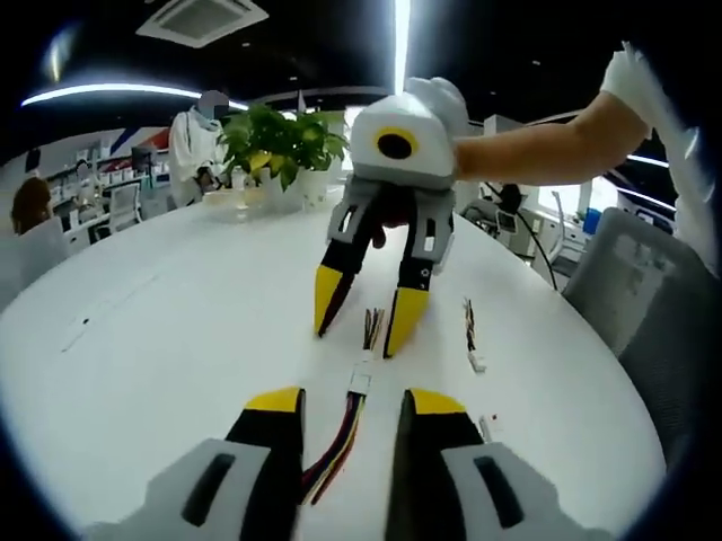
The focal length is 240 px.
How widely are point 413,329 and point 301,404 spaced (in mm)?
114

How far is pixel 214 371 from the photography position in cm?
12.7

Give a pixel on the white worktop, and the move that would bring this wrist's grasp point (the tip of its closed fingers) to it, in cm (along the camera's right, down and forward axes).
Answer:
[169,327], offset (-16.1, -1.0, 3.2)

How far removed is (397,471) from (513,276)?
32.1cm

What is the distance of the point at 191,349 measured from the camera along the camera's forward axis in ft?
0.458

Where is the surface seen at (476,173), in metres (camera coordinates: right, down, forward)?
(0.126, -0.114, 0.211)

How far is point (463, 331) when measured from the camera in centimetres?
18.3

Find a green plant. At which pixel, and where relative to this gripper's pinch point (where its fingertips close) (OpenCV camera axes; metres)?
[279,140], offset (-0.188, -0.390, 0.359)

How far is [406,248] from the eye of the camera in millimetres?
167

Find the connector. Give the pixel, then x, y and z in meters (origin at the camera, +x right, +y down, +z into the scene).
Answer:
[361, 378], at (0.002, 0.059, 0.136)

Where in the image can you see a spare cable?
(472, 338)

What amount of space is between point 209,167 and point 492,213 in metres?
2.938

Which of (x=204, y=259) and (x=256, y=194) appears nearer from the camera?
(x=204, y=259)

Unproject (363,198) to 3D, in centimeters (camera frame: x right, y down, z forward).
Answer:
(0.5, -6.3, 17.8)

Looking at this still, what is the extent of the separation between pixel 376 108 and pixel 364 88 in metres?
5.288

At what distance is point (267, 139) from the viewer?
47.1cm

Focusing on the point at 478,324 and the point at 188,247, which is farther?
the point at 188,247

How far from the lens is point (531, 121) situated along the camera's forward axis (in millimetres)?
3053

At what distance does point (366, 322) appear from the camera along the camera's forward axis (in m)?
0.189

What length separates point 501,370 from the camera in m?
0.140

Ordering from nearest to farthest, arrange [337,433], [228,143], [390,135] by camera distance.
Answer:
[337,433], [390,135], [228,143]
